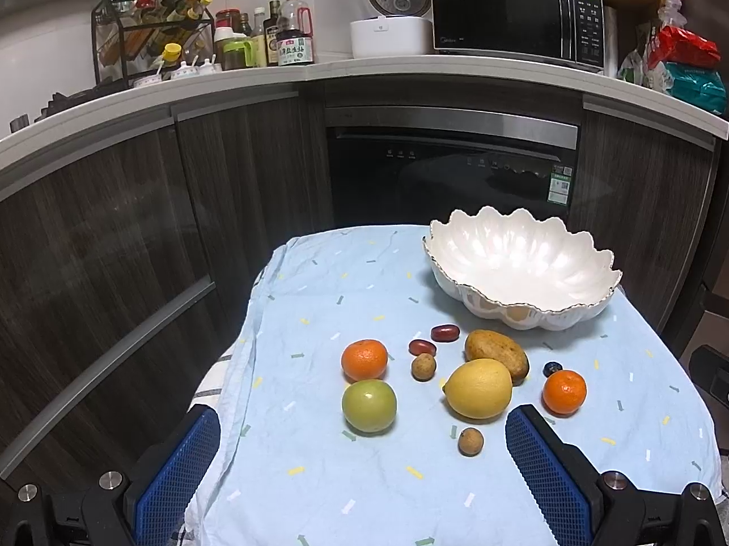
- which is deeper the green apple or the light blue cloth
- The green apple is the more distant one.
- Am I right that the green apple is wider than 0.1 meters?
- No
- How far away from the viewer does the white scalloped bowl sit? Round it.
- About 0.50 meters from the camera.
